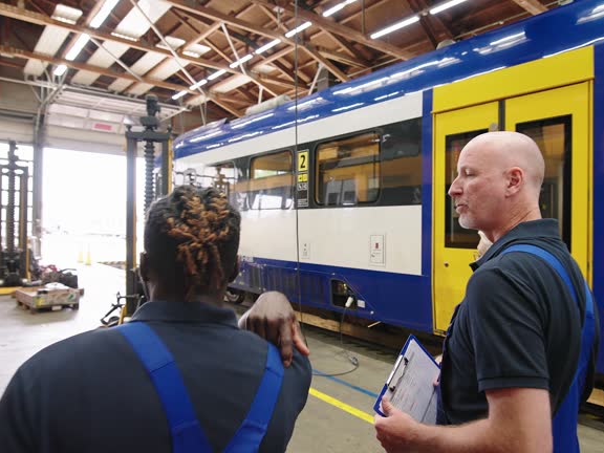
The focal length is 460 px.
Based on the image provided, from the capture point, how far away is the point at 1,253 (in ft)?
36.1

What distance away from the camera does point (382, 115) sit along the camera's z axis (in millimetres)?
4803

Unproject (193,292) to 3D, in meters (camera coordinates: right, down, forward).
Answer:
(-0.25, 0.15, 1.09)

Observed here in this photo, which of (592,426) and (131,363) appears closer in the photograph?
(131,363)

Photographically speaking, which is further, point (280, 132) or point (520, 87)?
point (280, 132)

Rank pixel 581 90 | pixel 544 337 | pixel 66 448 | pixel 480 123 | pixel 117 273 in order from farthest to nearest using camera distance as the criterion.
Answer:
pixel 117 273, pixel 480 123, pixel 581 90, pixel 544 337, pixel 66 448

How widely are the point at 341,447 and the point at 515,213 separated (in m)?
2.59

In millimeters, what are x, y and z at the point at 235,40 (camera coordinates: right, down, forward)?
(-1782, -5038, 12575)

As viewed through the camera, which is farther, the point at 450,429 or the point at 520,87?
the point at 520,87

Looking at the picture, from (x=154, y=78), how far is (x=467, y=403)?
15.5m

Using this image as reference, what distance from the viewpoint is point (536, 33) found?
3.58 m

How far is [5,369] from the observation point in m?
5.31

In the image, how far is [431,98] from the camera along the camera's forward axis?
4293 millimetres

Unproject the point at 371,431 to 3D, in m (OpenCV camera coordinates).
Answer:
(0.54, 1.59, 3.52)

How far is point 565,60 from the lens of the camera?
10.8 feet

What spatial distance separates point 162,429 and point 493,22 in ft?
36.1

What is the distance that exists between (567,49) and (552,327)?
307 centimetres

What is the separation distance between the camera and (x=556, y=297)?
3.63 feet

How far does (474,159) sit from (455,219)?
283 cm

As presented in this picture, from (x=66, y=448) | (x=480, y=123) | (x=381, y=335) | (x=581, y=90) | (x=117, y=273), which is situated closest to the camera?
(x=66, y=448)

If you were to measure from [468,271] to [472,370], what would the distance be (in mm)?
2844

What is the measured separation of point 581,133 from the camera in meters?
3.19

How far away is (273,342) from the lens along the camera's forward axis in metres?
1.22
